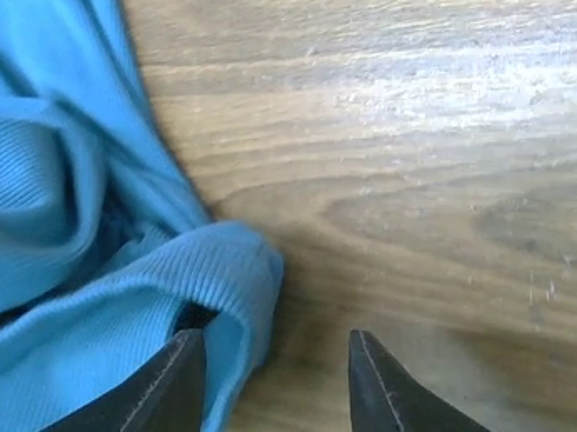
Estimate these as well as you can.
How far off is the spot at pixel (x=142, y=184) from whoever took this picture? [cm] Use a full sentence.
Looking through the camera, the spot at pixel (x=142, y=184) is about 21.9 cm away.
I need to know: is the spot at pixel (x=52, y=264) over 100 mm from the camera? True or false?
True
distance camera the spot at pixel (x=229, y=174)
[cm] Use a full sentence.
The spot at pixel (x=229, y=174) lies at roughly 20.9 cm from the camera.
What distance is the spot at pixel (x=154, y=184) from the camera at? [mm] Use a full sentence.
The range from the camera to the spot at pixel (x=154, y=184) is 219 mm.
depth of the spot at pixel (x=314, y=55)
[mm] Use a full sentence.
The depth of the spot at pixel (x=314, y=55) is 186 mm.
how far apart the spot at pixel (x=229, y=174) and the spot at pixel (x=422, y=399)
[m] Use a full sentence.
Between the spot at pixel (x=229, y=174) and the spot at pixel (x=422, y=399), the distance is 0.123 m.
